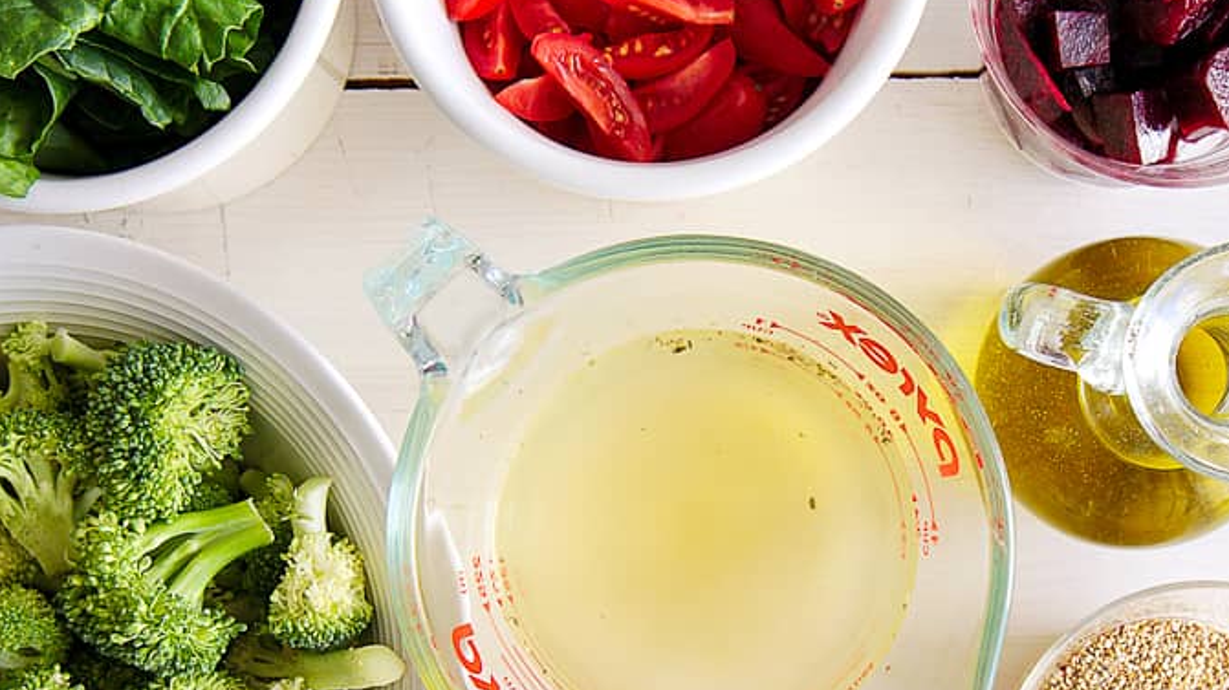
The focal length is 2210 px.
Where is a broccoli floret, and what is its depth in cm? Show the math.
Location: (158, 586)
Edge pixels: (74, 628), (268, 533)
Size in pixels = √((268 − 74)² + (628 − 533)²) = 216 px
Actual size ≈ 4.6 cm
Depth = focal length × actual size ÷ size in pixels = 2210 × 4.6 ÷ 216 = 47.1 cm
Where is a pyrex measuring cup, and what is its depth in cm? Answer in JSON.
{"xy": [471, 579], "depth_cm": 48.3}
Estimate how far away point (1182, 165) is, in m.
0.494
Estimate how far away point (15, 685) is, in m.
0.467
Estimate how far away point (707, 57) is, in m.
0.482
